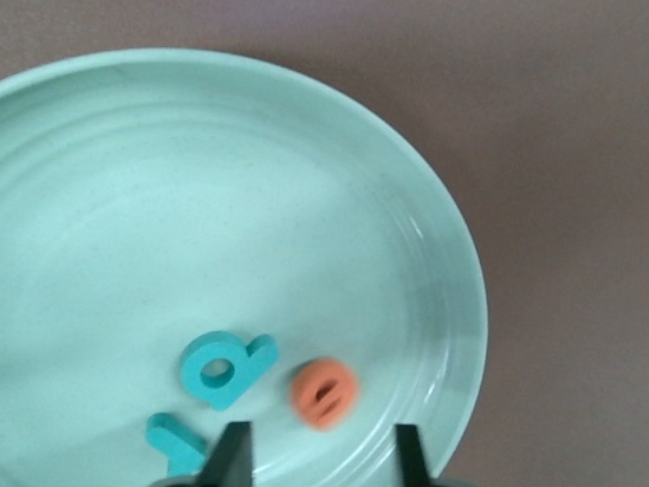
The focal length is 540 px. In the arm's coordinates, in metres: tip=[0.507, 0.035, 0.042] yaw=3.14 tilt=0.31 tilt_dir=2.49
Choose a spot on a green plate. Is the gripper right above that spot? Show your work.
Green plate: at (82, 174)
Where the gripper would land: (306, 393)
Offset right in the image ≈ -0.063 m
Offset up in the image ≈ 0.084 m
Image right, in the arm's axes = (cos(yaw), sin(yaw)) = (cos(3.14), sin(3.14)) = (-1.000, 0.002)
Image up, in the arm's axes = (-sin(yaw), cos(yaw)) = (-0.002, -1.000)
Move = offset right × image right + offset up × image up = -0.063 × (-1.000, 0.002) + 0.084 × (-0.002, -1.000) = (0.063, -0.084) m
Goal = tip + move = (0.507, 0.035) + (0.063, -0.084) = (0.570, -0.049) m
Distance to move = √(0.063² + (-0.084)²) = 0.105 m
Lined up (within 0.02 m)? 0.105 ≥ 0.02, so no
